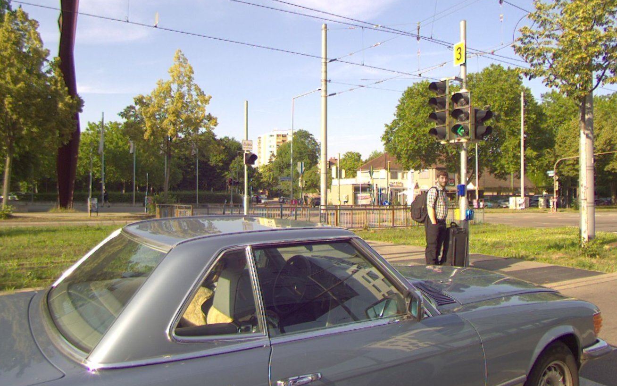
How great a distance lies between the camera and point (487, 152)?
5555 centimetres

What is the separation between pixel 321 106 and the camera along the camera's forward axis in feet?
71.3

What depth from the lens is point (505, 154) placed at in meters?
53.1

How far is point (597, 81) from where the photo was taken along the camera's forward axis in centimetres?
1028

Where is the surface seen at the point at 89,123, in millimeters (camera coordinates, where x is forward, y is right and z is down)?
(58904, -28806, -8795)

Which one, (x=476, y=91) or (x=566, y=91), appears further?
(x=476, y=91)

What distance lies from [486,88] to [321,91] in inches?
1515

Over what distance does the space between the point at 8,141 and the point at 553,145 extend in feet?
187

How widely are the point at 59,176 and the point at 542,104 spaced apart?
69703mm

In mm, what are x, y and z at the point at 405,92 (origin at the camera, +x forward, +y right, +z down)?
(55092, 11178, -11319)

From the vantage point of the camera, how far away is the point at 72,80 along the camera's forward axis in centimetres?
3485

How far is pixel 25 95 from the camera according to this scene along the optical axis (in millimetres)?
24158

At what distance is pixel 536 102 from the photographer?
60.5 m

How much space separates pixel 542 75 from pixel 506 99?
47343mm

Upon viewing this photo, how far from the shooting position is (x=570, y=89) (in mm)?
10058

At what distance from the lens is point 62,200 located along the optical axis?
3456 cm

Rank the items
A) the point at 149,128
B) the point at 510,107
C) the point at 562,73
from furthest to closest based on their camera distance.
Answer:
the point at 510,107 → the point at 149,128 → the point at 562,73

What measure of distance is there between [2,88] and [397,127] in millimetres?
44286

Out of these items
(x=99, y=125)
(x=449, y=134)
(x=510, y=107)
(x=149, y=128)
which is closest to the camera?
(x=449, y=134)

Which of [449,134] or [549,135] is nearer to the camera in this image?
[449,134]

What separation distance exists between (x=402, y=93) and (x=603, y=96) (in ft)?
136

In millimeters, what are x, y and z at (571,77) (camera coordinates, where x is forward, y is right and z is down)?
(9850, 5296, -2251)

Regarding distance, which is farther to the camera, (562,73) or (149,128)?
(149,128)
